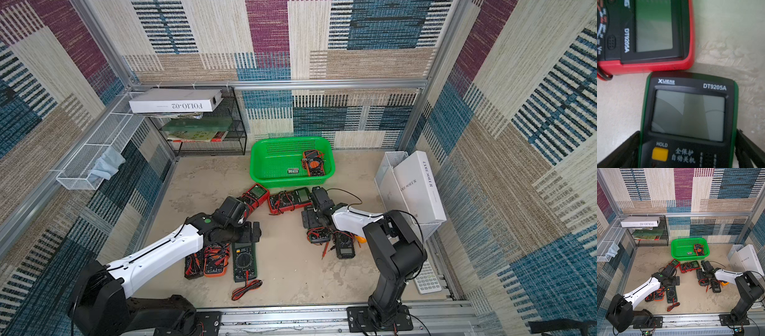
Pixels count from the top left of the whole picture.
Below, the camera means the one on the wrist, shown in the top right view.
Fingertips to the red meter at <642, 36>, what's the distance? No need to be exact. 99 millimeters.
